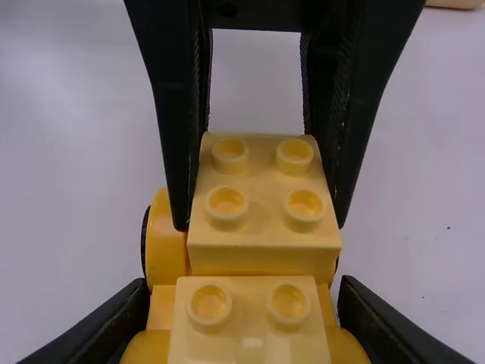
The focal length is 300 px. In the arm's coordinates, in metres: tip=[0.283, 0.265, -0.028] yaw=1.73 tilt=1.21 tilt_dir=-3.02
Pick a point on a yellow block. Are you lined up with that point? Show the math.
Yellow block: at (263, 220)
Spot straight below the gripper: (245, 294)
Error right in the image: about 0.001 m
Error up in the image: about 0.003 m
Image right, in the arm's axes = (cos(yaw), sin(yaw)) = (cos(1.73), sin(1.73)) = (-0.159, 0.987)
Image up, in the arm's axes = (-sin(yaw), cos(yaw)) = (-0.987, -0.159)
Move = error right * image right + error up * image up = 0.001 * (-0.159, 0.987) + 0.003 * (-0.987, -0.159) = (-0.003, 0.001) m
New position = tip + move = (0.283, 0.265) + (-0.003, 0.001) = (0.280, 0.266) m
Distance to move = sqrt((-0.003)^2 + 0.001^2) = 0.003 m
Lined up (within 0.02 m)? 0.003 < 0.02, so yes
